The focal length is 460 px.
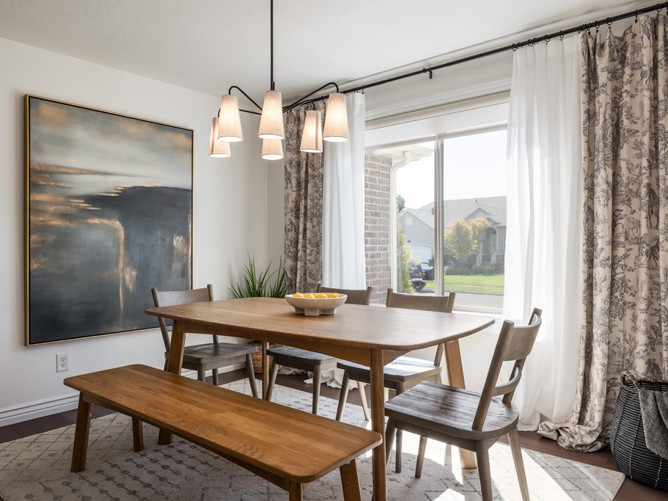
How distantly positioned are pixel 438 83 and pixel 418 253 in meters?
1.36

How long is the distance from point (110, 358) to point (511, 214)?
123 inches

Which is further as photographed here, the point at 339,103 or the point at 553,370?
the point at 553,370

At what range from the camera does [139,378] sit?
2.30m

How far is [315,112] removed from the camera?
2.39 m

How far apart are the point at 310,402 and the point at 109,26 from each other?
113 inches

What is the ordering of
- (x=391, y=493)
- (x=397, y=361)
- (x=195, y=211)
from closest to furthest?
(x=391, y=493)
(x=397, y=361)
(x=195, y=211)

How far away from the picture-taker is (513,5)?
266cm

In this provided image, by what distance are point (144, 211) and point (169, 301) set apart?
105cm

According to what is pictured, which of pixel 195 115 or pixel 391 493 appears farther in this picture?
pixel 195 115

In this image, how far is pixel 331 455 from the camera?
1393 millimetres

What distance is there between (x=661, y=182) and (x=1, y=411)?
165 inches

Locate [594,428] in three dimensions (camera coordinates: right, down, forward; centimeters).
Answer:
(146, 100, 261)

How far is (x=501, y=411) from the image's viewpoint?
73.8 inches

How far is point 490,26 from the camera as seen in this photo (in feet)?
9.56

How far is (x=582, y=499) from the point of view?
209 cm

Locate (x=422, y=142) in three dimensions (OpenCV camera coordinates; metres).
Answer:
(0.74, -0.90, 3.86)

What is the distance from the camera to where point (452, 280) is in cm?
369

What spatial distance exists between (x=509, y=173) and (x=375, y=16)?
1309mm

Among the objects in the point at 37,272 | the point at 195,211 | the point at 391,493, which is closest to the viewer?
the point at 391,493

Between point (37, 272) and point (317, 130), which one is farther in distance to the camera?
point (37, 272)

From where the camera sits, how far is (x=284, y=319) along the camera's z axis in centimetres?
216

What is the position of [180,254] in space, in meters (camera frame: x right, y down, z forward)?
(-1.33, 0.03, 3.93)
